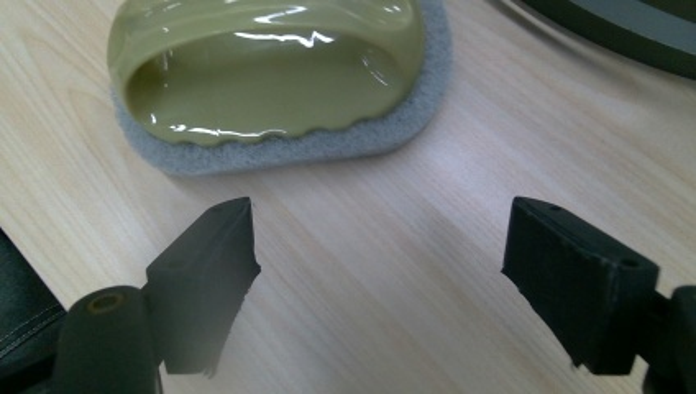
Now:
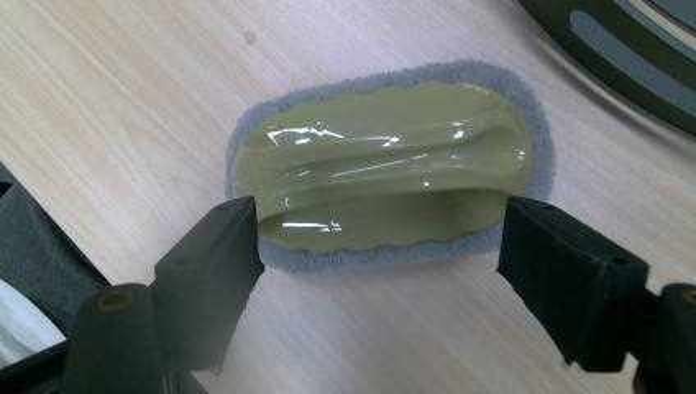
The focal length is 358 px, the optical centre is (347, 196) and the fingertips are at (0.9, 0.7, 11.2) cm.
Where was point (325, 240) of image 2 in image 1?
[209, 128]
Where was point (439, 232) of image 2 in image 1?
[330, 118]
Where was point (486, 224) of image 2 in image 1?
[381, 109]
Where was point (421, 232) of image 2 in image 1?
[311, 118]
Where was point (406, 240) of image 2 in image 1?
[295, 128]
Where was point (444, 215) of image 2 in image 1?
[334, 97]
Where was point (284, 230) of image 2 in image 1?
[164, 116]
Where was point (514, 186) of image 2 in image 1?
[401, 55]
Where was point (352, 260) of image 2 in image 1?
[239, 156]
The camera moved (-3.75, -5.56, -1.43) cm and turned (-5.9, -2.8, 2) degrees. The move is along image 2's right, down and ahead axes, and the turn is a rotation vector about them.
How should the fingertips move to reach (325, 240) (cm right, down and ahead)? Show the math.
Match in image 1: (209, 128)
Lens distortion: small
Corrected for the turn = (209, 128) rotated by (5.9, 2.8, -2) degrees = (223, 95)
Shift in y = 95 - 240 = -145 px
Pixels from centre = 95 - 196 = -101 px
Depth = (focal length · move down - pixels from centre · move ahead) / shift = (358 · (-5.56) - (-101) · (-1.43)) / (-145) = (-1990.48 - 144.43) / (-145) = -2134.91 / (-145) = 14.7 cm
Right of the camera = (x - centre x) · depth / focal length = (325 - 347) · 14.7 / 358 = -0.9 cm
Down from the camera = (y - centre y) · depth / focal length = (240 - 196) · 14.7 / 358 = 1.8 cm
Offset = (right, down, depth) - fingertips = (-0.9, 1.8, 14.7) - (0.9, 0.7, 11.2) = (-1.8, 1.1, 3.5) cm
Between the fingers? no
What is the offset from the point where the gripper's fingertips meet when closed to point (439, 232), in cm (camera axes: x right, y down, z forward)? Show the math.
Match in image 1: (330, 118)
Lens distortion: small
Corrected for the turn = (330, 118) rotated by (5.9, 2.8, -2) degrees = (344, 79)
Shift in y = 79 - 232 = -153 px
Pixels from centre = 79 - 196 = -117 px
Depth = (focal length · move down - pixels from centre · move ahead) / shift = (358 · (-5.56) - (-117) · (-1.43)) / (-153) = (-1990.48 - 167.31) / (-153) = -2157.79 / (-153) = 14.1 cm
Right of the camera = (x - centre x) · depth / focal length = (439 - 347) · 14.1 / 358 = 3.6 cm
Down from the camera = (y - centre y) · depth / focal length = (232 - 196) · 14.1 / 358 = 1.4 cm
Offset = (right, down, depth) - fingertips = (3.6, 1.4, 14.1) - (0.9, 0.7, 11.2) = (2.7, 0.7, 2.9) cm
Between the fingers? no
